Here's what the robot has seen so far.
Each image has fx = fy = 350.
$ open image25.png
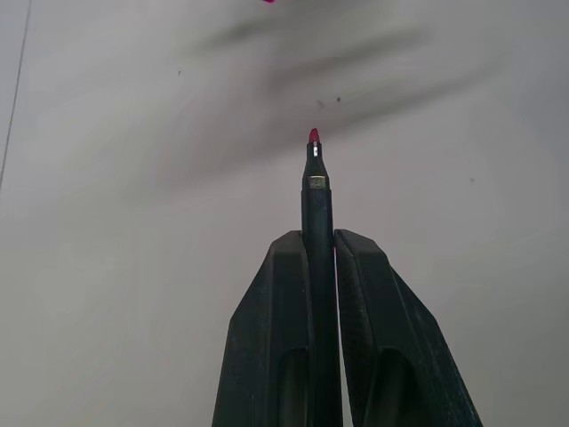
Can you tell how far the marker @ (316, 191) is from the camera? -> ~3.9 inches
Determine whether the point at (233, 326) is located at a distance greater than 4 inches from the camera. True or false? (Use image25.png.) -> false
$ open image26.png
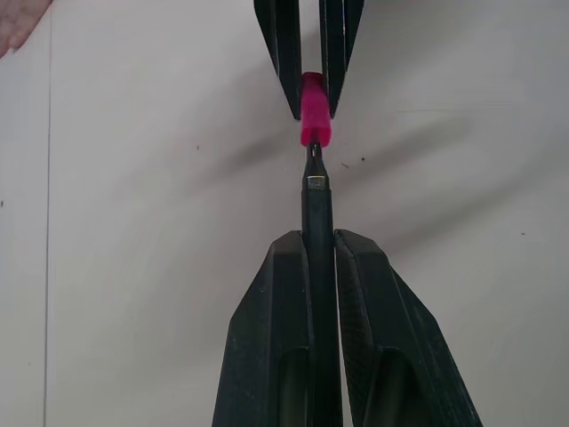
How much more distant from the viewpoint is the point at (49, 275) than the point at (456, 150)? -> ~3.3 inches
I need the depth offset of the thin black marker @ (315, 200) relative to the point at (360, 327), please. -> ~1.3 inches
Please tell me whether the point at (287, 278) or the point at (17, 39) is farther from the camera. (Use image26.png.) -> the point at (17, 39)
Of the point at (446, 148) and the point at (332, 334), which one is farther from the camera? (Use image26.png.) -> the point at (446, 148)
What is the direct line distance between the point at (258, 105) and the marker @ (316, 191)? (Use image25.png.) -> ~4.5 inches
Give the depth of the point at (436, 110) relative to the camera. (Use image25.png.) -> ~6.6 inches
